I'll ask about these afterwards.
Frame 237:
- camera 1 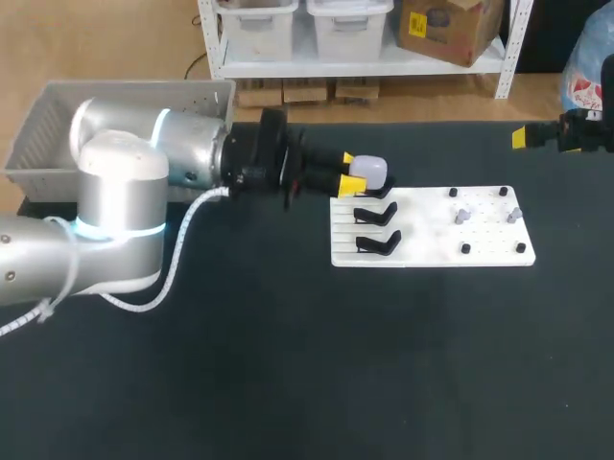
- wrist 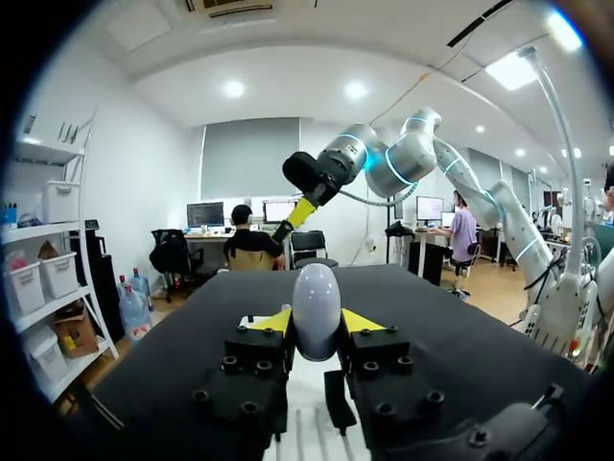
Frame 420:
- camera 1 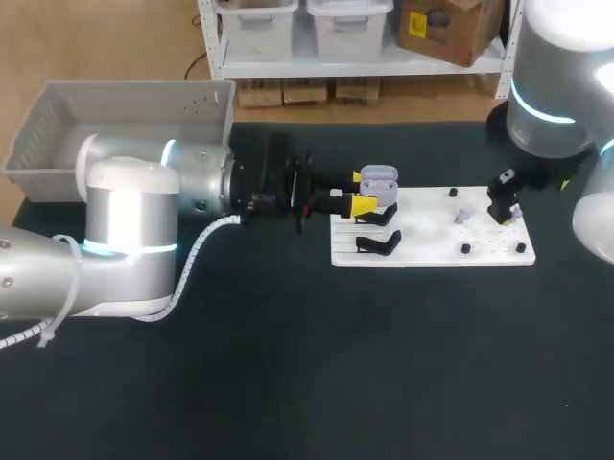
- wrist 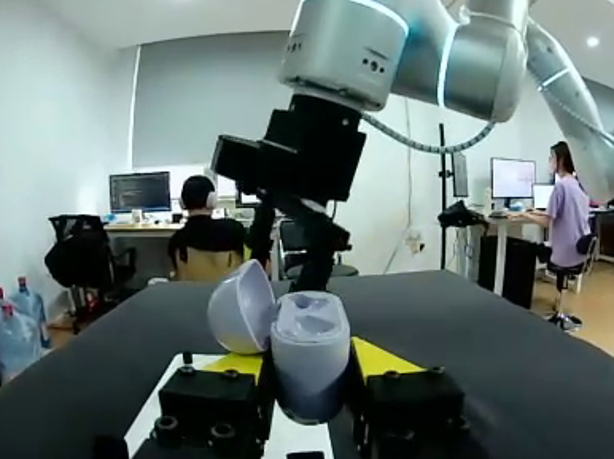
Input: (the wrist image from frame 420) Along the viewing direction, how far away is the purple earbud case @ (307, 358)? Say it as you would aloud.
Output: ten centimetres
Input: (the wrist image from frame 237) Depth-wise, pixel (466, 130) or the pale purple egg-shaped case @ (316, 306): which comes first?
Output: the pale purple egg-shaped case @ (316, 306)
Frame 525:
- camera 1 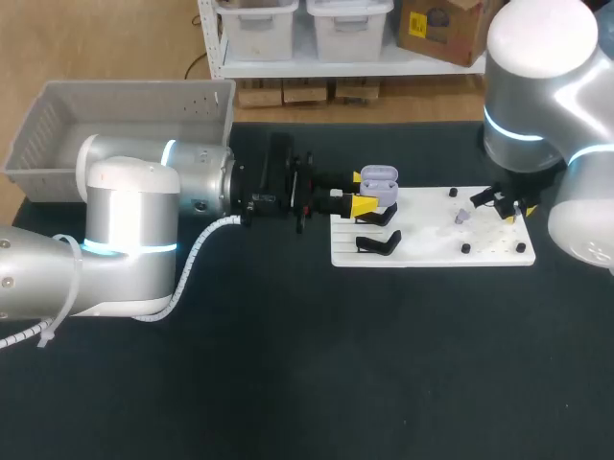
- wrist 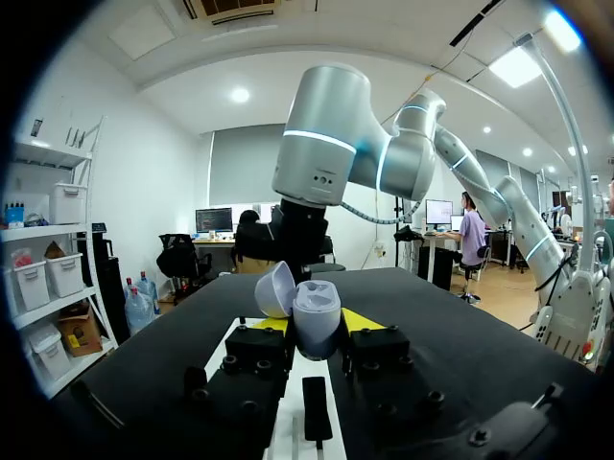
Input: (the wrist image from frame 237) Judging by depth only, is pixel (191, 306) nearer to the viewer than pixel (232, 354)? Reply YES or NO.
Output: NO
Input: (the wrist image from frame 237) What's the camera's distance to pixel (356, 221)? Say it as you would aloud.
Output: three hundred three centimetres
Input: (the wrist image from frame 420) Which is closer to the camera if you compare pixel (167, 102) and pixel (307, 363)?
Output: pixel (307, 363)
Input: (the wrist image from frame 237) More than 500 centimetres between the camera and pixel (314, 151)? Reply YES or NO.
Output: NO
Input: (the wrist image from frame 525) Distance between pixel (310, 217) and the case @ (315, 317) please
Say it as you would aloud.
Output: seventeen centimetres
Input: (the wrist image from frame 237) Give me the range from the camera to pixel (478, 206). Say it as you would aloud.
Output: fifty centimetres
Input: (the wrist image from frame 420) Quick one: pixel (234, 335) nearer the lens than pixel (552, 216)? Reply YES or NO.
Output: YES
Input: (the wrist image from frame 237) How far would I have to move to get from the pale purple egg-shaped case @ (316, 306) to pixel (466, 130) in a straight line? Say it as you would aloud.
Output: three hundred eighty-eight centimetres
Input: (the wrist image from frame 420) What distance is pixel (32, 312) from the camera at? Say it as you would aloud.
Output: one hundred forty-four centimetres
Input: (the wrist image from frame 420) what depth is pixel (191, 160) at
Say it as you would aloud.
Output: two hundred eighty centimetres
